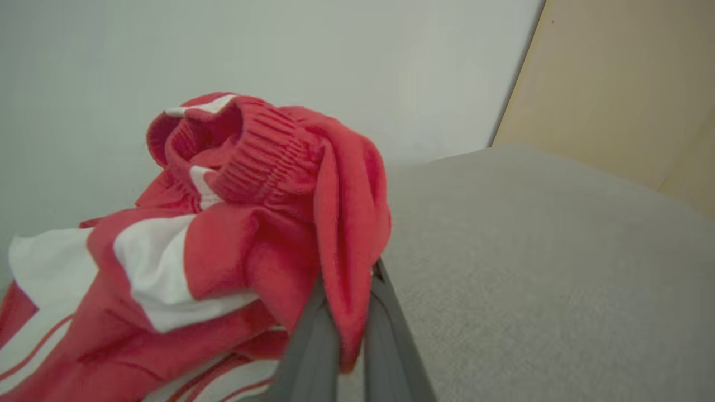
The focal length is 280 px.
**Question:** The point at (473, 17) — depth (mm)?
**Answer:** 687 millimeters.

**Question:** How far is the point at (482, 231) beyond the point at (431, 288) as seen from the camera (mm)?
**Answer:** 75 millimeters.

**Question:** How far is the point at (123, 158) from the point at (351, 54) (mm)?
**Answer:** 440 millimeters.

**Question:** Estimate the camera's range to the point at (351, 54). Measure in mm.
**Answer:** 538 millimeters.

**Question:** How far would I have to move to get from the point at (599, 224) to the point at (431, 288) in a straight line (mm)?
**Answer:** 277 millimeters.

